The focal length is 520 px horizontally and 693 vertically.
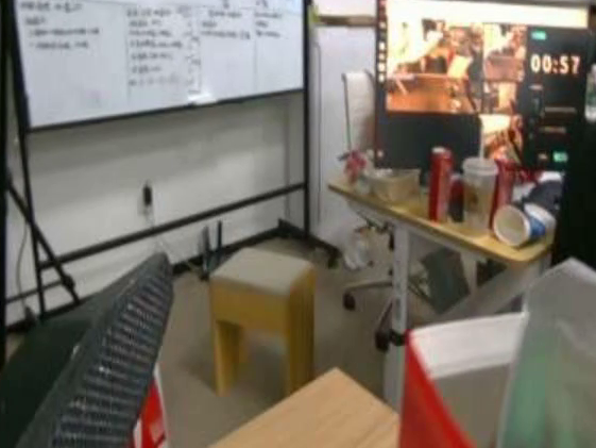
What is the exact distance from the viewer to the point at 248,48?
2.66 metres

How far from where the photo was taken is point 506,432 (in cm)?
43.2

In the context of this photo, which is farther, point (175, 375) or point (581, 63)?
point (175, 375)

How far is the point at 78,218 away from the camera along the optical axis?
2523mm

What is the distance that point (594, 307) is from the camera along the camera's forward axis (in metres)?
0.43

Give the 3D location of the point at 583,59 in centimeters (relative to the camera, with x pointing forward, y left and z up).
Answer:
(141.9, -82.2, 35.5)

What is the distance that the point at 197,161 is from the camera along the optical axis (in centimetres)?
288.5

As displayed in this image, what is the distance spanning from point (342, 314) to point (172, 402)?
915 mm

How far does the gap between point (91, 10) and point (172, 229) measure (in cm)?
98.0

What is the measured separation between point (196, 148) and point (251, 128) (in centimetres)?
37.6

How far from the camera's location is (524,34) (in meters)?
1.40

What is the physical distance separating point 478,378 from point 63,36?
208.7cm

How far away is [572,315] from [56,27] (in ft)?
6.90

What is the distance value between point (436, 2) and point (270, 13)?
147.8cm

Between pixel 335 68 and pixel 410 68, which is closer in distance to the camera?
pixel 410 68

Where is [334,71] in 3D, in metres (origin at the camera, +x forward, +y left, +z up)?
(3.063, -0.218, 0.677)

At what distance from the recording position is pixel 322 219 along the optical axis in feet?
10.66

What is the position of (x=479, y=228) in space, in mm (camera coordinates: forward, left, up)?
(1398, -502, -9)

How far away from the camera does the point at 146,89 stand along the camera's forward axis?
2.35m

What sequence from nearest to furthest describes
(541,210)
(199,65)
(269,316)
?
(541,210) → (269,316) → (199,65)

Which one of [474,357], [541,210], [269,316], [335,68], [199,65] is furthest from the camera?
[335,68]

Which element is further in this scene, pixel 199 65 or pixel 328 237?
pixel 328 237

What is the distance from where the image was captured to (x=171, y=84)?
95.54 inches
